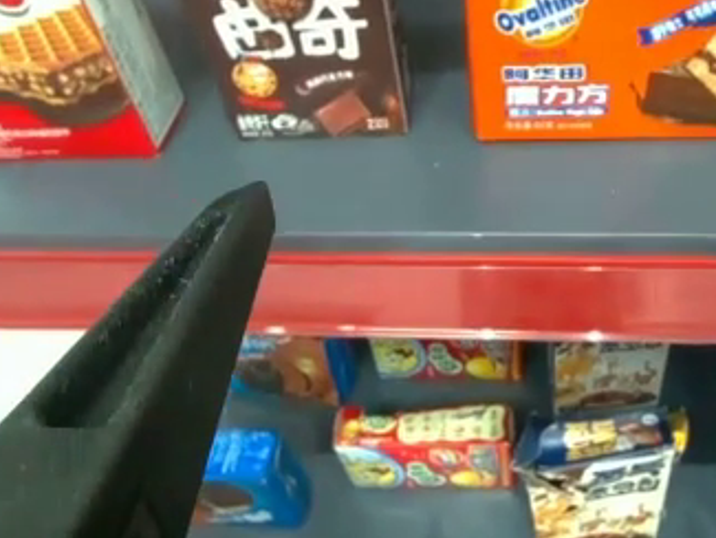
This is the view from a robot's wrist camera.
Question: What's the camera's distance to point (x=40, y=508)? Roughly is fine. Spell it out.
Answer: Seven centimetres.

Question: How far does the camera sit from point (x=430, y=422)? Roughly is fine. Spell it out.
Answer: Sixty-three centimetres.

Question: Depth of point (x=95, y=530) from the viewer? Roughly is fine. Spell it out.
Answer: Eight centimetres.

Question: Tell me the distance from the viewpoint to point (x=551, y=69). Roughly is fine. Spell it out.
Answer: Thirty-one centimetres.

